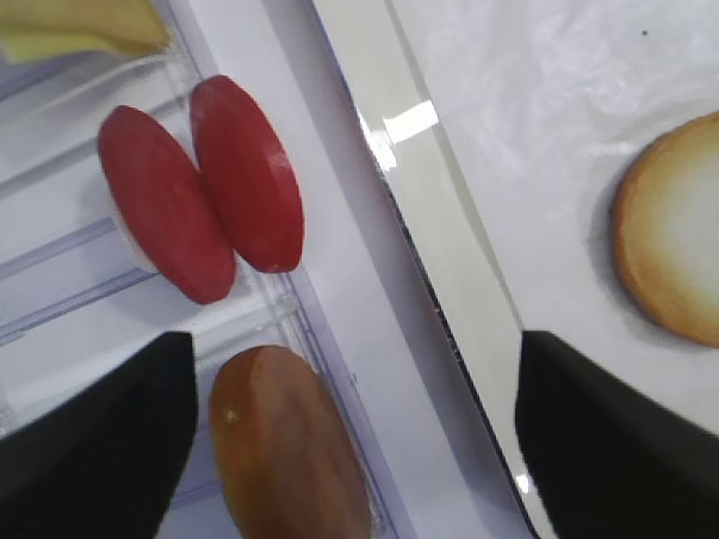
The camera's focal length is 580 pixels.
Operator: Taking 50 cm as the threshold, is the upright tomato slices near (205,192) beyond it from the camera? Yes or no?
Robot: No.
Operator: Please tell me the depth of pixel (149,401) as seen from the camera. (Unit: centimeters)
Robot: Around 9.7 cm.
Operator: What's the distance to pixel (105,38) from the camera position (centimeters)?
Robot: Around 22.9 cm.
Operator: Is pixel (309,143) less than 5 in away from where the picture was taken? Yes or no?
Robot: No.
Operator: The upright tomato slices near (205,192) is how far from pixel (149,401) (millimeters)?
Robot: Around 178 mm.
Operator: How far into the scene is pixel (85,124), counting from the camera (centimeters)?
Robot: Around 28.3 cm.
